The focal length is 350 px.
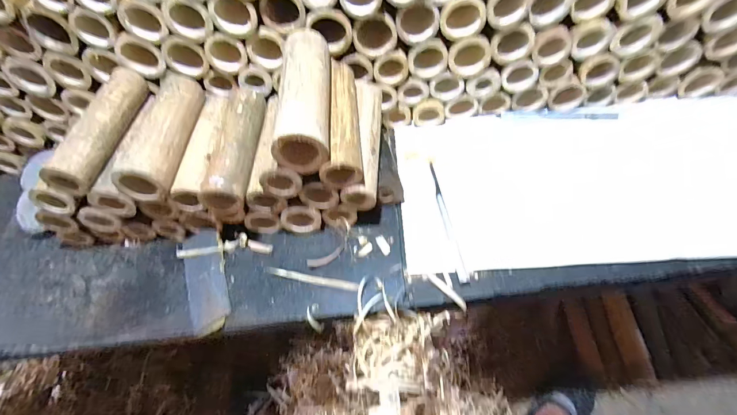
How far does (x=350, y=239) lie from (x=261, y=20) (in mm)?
296

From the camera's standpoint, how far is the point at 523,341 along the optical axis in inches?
35.50

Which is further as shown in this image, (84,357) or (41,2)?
(84,357)

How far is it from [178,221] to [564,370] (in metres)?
0.941

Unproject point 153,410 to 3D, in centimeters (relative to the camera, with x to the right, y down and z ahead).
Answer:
(-52.7, 49.7, 85.4)

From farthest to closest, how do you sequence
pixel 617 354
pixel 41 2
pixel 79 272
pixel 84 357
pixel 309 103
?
pixel 617 354 → pixel 84 357 → pixel 79 272 → pixel 41 2 → pixel 309 103

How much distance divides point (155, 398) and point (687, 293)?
1331mm

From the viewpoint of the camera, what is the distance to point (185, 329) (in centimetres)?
41.6

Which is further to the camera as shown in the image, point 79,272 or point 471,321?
point 471,321

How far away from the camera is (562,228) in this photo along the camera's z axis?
2.269 ft

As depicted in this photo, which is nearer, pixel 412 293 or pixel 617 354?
pixel 412 293

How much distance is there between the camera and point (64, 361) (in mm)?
749

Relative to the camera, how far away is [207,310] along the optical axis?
42.5cm

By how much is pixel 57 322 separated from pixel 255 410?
0.498 metres

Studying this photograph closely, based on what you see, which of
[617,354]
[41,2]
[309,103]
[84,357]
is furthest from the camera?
[617,354]

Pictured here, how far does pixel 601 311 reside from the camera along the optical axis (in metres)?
0.886

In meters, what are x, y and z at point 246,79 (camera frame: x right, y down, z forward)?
(-0.171, -0.180, 0.489)

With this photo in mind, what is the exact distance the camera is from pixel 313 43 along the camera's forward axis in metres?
0.423

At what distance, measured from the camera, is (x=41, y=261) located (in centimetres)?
49.9

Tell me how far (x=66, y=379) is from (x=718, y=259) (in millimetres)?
1149

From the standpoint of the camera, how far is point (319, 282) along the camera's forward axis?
0.428m

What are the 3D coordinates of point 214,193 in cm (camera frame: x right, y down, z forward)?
(-17.3, -1.6, 39.2)

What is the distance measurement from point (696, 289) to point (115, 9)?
126.3 cm
